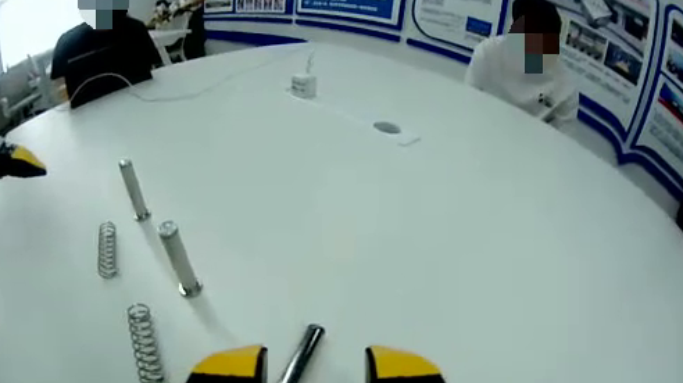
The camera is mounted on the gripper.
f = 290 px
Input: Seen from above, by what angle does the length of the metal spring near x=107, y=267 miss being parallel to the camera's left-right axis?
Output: 59°
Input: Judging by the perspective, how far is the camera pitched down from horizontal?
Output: 36°
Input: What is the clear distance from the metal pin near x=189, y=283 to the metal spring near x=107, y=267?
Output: 6.3 centimetres
